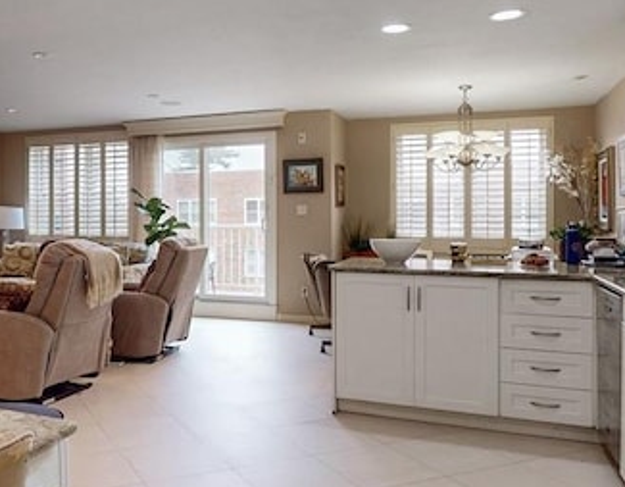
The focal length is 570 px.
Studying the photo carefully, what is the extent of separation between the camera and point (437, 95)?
18.5 feet

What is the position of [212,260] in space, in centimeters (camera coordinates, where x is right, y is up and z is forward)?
(-118, -20, 768)

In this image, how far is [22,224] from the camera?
884 cm

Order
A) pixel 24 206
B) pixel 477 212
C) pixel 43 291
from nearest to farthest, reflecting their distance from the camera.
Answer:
pixel 43 291
pixel 477 212
pixel 24 206

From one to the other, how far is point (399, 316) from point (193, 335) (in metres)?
3.54

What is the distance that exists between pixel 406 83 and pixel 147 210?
3711 millimetres

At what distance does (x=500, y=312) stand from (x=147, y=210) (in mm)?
5323

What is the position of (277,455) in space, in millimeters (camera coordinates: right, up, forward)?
(-143, -1070, 3070)

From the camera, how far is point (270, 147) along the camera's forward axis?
710cm

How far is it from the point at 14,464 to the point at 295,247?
6111 millimetres

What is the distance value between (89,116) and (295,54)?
397cm

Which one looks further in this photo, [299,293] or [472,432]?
[299,293]

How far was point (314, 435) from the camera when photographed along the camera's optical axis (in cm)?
330

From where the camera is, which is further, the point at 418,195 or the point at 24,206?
the point at 24,206

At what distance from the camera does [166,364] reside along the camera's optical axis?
202 inches

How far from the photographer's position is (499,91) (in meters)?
5.37

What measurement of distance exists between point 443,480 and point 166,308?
3.19 metres

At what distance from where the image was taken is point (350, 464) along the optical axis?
2879 millimetres

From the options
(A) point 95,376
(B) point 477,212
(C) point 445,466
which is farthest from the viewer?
(B) point 477,212

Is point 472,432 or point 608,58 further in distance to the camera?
point 608,58

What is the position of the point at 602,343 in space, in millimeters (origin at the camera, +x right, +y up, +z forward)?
(1449, -502, 2656)

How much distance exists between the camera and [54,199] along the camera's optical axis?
28.8ft

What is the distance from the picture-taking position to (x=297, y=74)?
500cm
